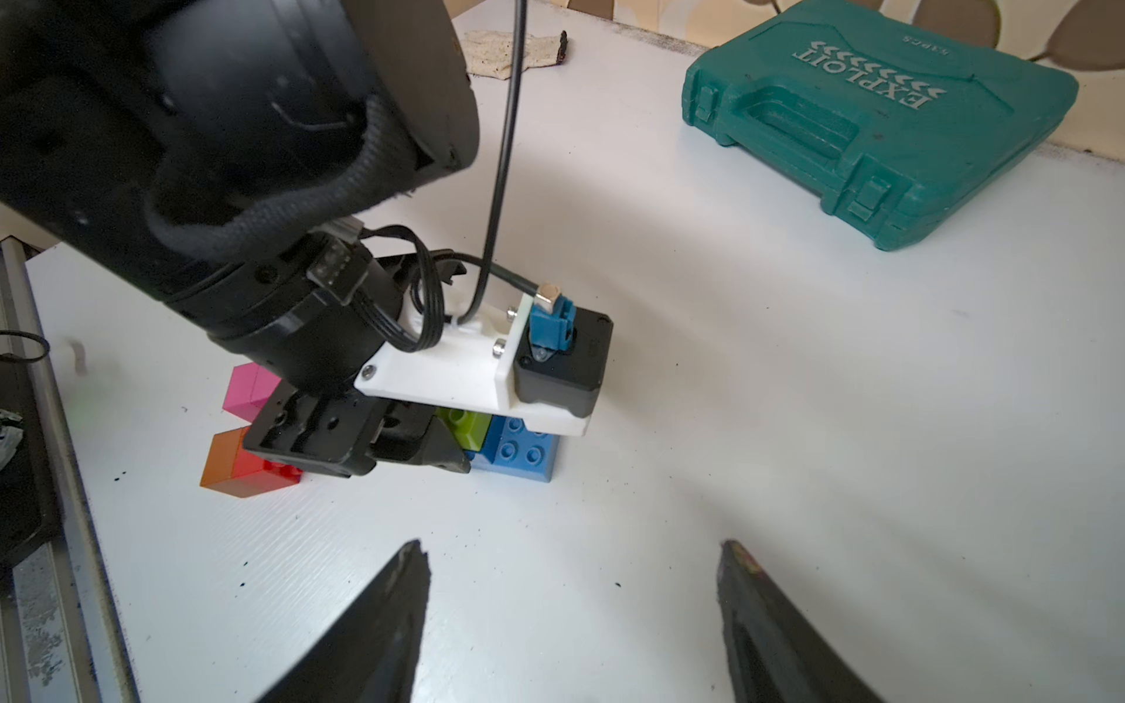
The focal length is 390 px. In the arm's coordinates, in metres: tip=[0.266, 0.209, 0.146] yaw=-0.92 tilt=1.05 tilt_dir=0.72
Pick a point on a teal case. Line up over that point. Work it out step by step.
Teal case: pixel (876, 115)
Going straight down, the gripper lands at: (598, 602)
Gap right in the picture ≈ 0.222 m
Gap up in the picture ≈ 0.293 m
Picture right, in the arm's axes = (cos(yaw), sin(yaw)) = (cos(-0.92), sin(-0.92)) = (0.606, -0.796)
Picture up, in the arm's axes = (-sin(yaw), cos(yaw)) = (0.796, 0.606)
Move = gap right * picture right + gap up * picture up = 0.222 * (0.606, -0.796) + 0.293 * (0.796, 0.606) = (0.368, 0.001) m
Target = tip + move = (0.266, 0.209) + (0.368, 0.001) = (0.634, 0.210) m
Length of the move = sqrt(0.368^2 + 0.001^2) = 0.368 m
Already lined up (within 0.02 m)? 0.368 >= 0.02, so no
